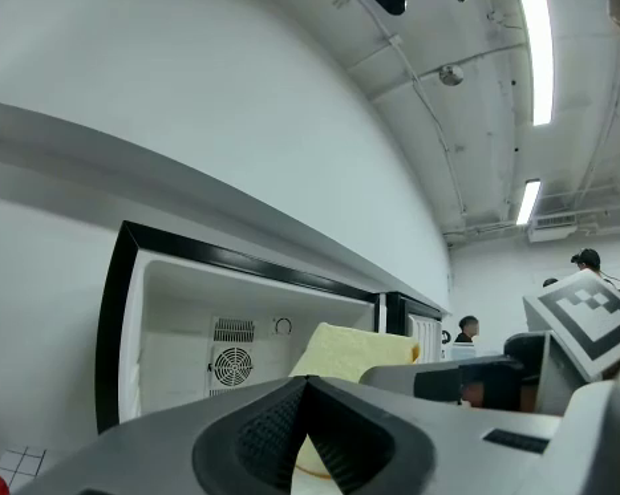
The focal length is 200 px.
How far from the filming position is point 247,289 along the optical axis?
239mm

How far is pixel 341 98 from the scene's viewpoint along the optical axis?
114.4cm

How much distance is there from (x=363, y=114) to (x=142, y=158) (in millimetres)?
1473

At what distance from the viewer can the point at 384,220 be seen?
1.165m

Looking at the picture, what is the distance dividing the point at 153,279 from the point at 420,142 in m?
2.578

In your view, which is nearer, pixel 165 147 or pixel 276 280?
pixel 276 280

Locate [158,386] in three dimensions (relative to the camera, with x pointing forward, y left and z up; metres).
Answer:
(0.243, 0.267, -0.234)

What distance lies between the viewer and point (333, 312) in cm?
37.3

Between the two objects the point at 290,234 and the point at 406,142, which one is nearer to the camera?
the point at 290,234

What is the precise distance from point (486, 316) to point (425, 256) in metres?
2.570

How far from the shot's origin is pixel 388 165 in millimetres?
1496

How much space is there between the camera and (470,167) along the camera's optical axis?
7.505 ft

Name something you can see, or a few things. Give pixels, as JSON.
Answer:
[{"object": "slice", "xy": [352, 349]}]

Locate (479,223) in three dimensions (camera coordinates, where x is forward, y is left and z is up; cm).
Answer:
(322.2, -319.4, 56.5)

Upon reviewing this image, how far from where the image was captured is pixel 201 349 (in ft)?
1.043

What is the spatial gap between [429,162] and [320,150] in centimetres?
209.3

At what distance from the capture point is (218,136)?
46.5cm

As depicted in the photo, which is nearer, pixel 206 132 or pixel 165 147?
pixel 165 147
